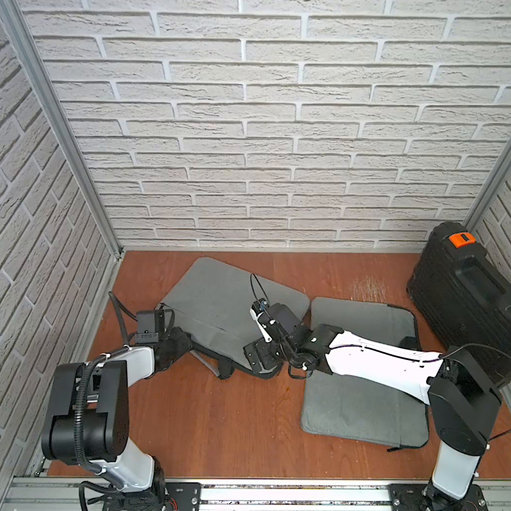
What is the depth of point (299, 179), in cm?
106.9
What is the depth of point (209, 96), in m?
0.876
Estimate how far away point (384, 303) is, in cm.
108.2
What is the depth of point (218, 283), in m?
1.099
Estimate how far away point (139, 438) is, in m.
0.841
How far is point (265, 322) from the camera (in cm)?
67.3
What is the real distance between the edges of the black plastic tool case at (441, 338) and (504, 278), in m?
0.241
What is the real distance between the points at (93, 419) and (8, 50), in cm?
79.7
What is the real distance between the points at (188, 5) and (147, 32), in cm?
10.8
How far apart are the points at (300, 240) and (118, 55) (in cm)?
72.7
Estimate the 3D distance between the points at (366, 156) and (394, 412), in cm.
68.5
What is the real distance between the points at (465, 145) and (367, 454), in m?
0.853
